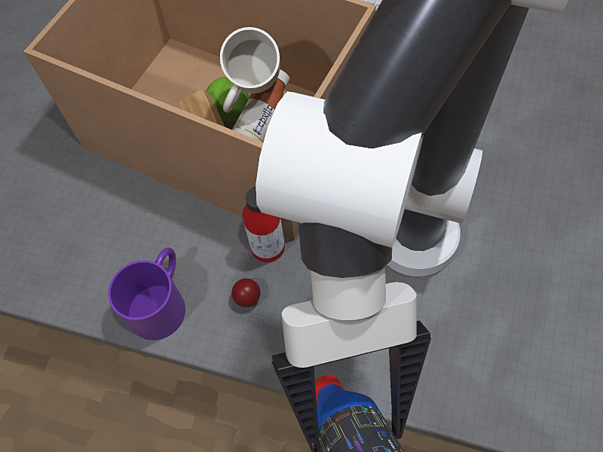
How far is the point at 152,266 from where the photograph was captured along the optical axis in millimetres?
837

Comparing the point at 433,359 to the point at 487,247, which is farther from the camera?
the point at 487,247

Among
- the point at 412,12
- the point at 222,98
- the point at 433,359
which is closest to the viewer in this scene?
the point at 412,12

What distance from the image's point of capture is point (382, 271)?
0.48 m

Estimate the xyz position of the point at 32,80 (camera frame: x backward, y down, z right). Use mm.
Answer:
(-1088, -247, -457)

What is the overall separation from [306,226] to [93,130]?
0.59 m

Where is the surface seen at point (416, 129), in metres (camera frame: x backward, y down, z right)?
(-0.412, -0.062, 0.074)

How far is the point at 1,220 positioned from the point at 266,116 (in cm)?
43.9

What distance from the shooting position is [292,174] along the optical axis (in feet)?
1.38

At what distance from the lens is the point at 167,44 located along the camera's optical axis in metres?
1.11

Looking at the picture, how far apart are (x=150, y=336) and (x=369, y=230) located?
513mm

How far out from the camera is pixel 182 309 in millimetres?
868

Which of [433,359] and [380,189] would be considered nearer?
[380,189]

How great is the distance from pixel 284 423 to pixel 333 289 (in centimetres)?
120.0

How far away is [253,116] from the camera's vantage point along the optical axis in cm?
87.5

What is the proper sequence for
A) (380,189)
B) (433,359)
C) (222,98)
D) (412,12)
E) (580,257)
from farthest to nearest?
(222,98) → (580,257) → (433,359) → (380,189) → (412,12)

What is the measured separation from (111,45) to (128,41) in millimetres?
43

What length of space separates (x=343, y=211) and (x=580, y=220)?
626 mm

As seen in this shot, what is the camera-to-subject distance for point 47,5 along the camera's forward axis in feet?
3.83

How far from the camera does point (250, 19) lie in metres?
0.97

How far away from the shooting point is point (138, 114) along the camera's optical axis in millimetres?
821

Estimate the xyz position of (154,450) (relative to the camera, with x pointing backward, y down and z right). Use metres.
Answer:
(-1.568, 0.550, -0.361)

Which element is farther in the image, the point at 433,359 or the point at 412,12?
the point at 433,359
